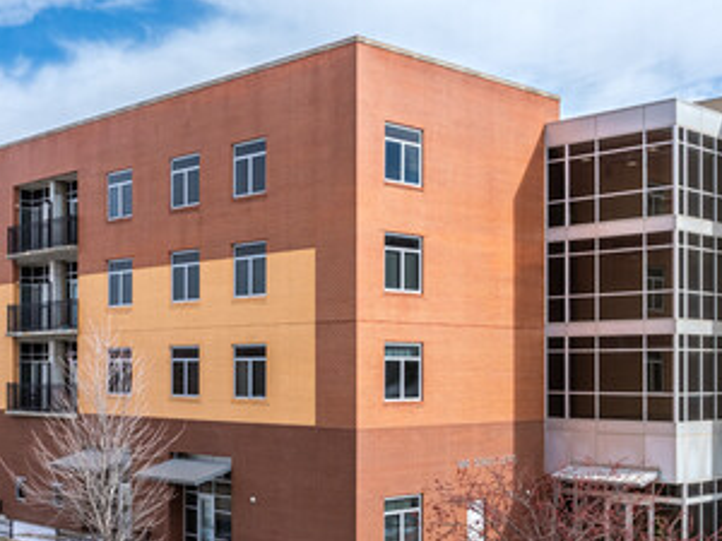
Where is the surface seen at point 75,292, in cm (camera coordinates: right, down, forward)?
(-1144, 89, 3830)

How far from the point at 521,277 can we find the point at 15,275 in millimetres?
21301

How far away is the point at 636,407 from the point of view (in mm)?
30045

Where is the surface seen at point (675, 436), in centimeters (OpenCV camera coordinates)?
(954, 506, 2904)

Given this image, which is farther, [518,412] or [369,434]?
[518,412]

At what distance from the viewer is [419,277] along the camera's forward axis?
94.0 feet

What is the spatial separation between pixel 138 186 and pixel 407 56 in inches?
431

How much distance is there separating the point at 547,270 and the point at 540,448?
6.01 m

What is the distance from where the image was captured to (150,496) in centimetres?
3109

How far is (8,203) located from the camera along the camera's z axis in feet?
132

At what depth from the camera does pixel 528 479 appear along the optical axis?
101 feet

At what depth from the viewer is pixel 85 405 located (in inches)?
1294

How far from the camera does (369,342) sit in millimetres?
26891

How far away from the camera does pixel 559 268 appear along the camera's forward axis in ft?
106

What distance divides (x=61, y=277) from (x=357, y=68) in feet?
57.1

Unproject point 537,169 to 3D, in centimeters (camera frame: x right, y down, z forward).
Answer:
(591, -333, 3271)

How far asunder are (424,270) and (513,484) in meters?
7.39

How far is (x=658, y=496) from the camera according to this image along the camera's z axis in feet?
96.4

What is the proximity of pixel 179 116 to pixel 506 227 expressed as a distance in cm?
1147

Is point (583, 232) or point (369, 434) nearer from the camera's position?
point (369, 434)

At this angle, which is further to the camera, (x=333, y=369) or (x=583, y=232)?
(x=583, y=232)
